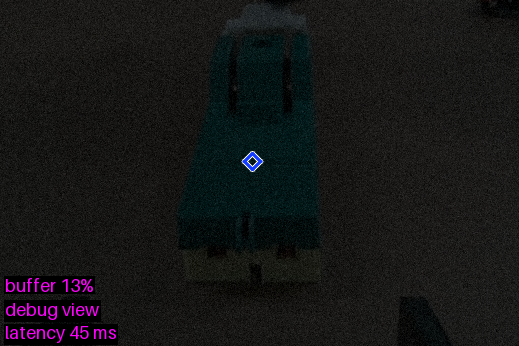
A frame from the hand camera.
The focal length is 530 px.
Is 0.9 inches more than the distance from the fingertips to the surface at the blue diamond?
No.

